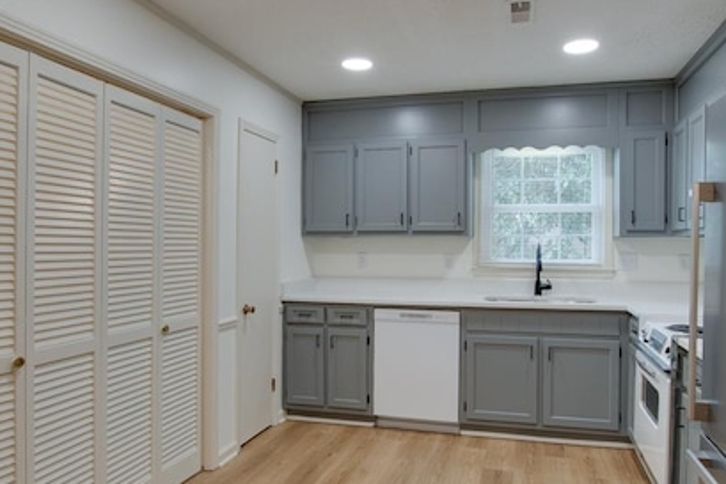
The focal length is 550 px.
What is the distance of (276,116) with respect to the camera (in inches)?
159

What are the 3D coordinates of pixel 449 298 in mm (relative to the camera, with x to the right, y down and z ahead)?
(644, 420, 4014)

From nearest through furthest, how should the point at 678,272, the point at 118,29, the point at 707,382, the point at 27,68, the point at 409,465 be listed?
the point at 707,382 < the point at 27,68 < the point at 118,29 < the point at 409,465 < the point at 678,272

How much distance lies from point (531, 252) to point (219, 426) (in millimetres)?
2598

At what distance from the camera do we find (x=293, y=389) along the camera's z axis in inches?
161

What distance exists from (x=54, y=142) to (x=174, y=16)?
40.1 inches

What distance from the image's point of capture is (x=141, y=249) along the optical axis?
104 inches

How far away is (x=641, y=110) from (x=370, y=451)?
296 cm

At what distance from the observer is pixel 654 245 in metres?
3.95

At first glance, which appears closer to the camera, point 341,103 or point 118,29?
point 118,29

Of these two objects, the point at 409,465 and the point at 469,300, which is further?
the point at 469,300

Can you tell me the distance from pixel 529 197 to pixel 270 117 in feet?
6.78

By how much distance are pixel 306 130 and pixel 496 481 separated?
2965mm

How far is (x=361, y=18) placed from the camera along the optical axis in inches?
111

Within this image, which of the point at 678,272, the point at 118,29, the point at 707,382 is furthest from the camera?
the point at 678,272

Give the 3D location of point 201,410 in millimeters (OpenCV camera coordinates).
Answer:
(-918, 965, 3143)

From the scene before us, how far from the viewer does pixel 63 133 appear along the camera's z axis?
7.32ft

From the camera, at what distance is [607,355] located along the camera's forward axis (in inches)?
136

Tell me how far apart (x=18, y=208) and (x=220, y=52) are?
1654 mm

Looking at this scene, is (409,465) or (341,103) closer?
(409,465)

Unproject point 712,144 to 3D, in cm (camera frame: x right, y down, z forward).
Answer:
(87, -24, 135)

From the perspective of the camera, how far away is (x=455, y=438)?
370 cm

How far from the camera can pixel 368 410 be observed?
3.94m
